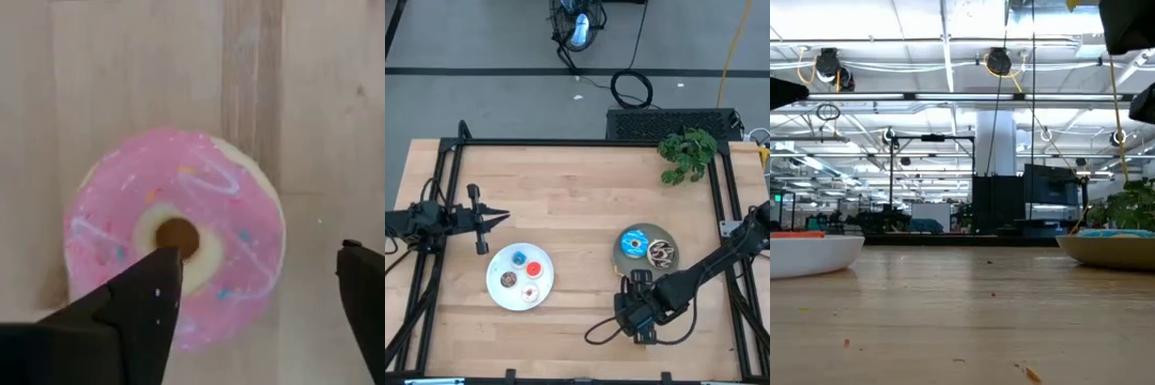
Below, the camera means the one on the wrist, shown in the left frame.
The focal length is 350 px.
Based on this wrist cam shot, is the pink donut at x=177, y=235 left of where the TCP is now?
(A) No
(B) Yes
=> (B) Yes
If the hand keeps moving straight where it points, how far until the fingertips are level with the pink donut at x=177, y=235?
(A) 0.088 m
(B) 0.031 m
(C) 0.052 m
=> (B) 0.031 m
